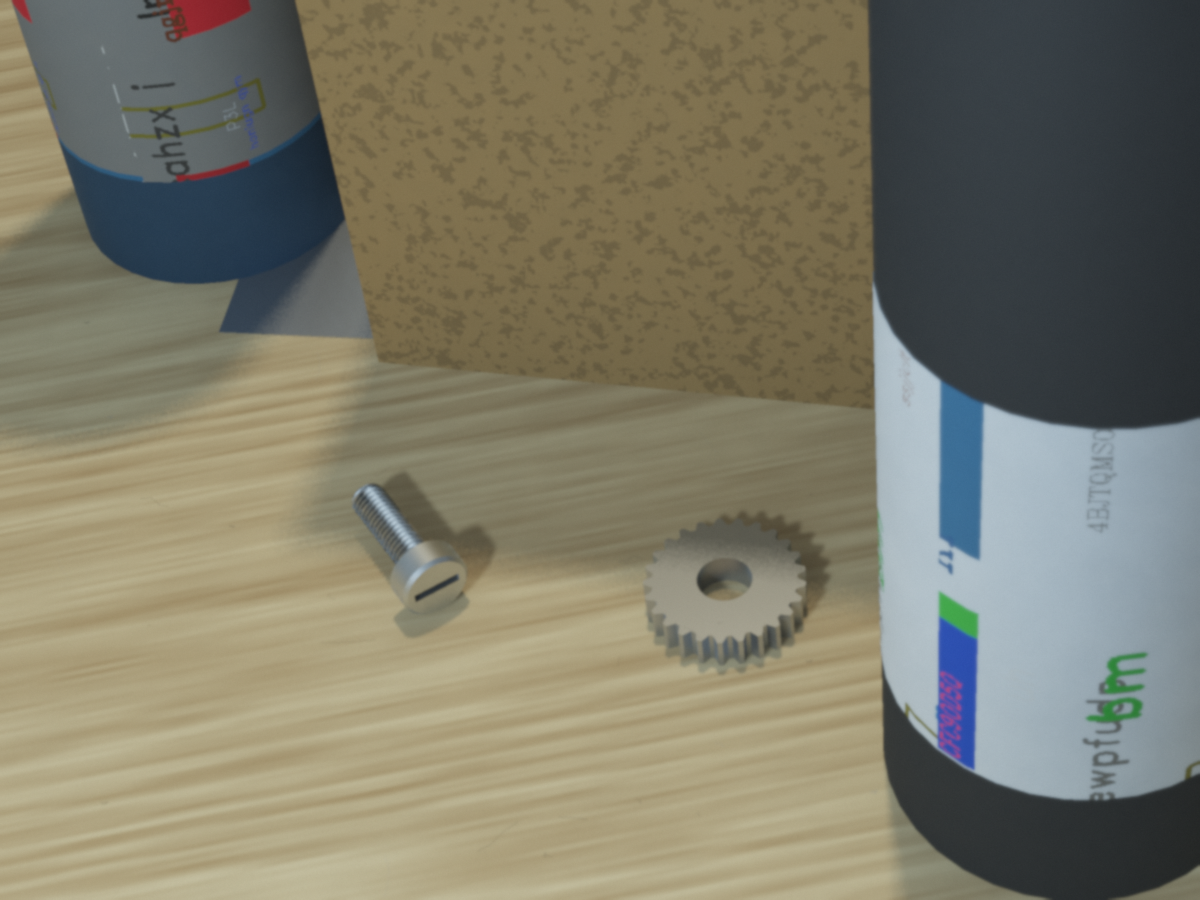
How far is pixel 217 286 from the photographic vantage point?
28.32 inches

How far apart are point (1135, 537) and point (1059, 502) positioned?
17 mm

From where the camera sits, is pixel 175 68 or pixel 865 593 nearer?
pixel 865 593

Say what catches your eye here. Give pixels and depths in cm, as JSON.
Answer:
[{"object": "bolt", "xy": [414, 558], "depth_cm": 61.1}]

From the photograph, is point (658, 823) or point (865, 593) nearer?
point (658, 823)

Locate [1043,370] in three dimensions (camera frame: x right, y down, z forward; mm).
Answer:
(79, -14, 427)

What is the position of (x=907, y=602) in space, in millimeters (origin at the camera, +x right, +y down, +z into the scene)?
(65, 32, 506)

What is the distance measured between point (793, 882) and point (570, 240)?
18.4cm

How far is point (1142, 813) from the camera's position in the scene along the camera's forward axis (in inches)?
20.52

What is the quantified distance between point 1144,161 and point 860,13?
0.185 metres

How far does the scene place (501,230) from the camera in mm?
640

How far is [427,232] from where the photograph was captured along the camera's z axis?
64.7 cm

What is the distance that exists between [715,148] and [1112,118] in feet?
0.746

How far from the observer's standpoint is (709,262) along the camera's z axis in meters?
0.631

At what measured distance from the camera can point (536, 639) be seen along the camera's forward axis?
2.012ft

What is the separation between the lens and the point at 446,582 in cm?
61.9

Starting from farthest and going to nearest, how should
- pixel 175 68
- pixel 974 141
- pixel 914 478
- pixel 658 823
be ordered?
pixel 175 68, pixel 658 823, pixel 914 478, pixel 974 141

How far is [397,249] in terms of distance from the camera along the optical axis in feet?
2.147
